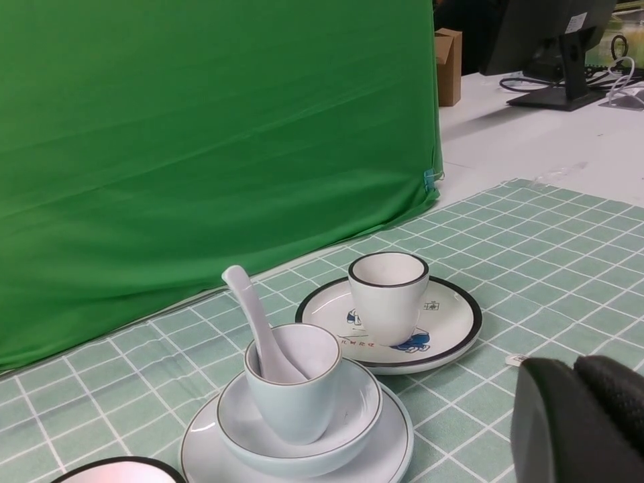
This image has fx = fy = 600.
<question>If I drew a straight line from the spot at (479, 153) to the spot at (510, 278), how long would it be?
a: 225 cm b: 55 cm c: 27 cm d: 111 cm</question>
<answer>b</answer>
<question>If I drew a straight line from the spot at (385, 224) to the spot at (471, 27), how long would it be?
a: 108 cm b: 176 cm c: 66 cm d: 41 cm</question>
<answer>a</answer>
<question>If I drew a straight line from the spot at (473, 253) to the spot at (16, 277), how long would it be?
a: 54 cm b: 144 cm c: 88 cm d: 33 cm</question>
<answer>a</answer>
